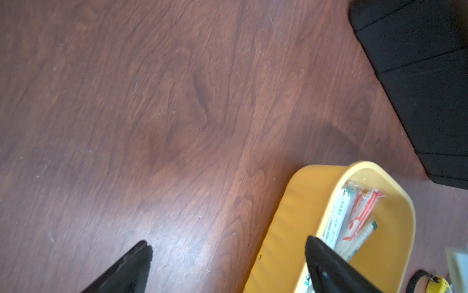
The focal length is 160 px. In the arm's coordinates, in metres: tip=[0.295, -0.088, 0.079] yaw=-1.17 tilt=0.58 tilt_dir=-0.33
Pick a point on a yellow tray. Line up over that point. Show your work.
Yellow tray: pixel (301, 217)
Where the gripper would land: (204, 201)
Offset right in the picture ≈ 0.082 m
Offset up in the picture ≈ -0.013 m
Picture right, in the arm's axes = (cos(yaw), sin(yaw)) = (cos(-1.17), sin(-1.17)) = (0.390, -0.921)
Picture up, in the arm's axes = (-sin(yaw), cos(yaw)) = (0.921, 0.390)
Move = offset right × picture right + offset up × picture up = 0.082 × (0.390, -0.921) + (-0.013) × (0.921, 0.390) = (0.020, -0.081) m
New position = tip + move = (0.295, -0.088) + (0.020, -0.081) = (0.315, -0.169) m
Length of the move = √(0.020² + (-0.081)²) = 0.083 m
Lined up already (within 0.02 m)? 0.083 ≥ 0.02, so no
